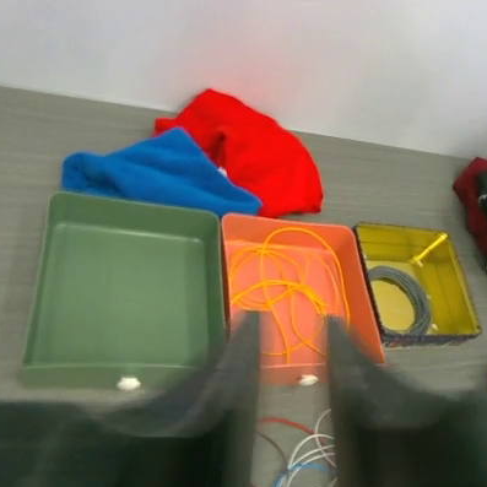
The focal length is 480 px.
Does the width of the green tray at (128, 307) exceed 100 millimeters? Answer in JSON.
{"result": true}

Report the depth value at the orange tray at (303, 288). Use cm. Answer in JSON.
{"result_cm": 63.6}

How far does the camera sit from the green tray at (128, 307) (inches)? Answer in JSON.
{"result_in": 21.0}

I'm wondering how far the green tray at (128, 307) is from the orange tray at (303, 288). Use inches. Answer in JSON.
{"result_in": 8.7}

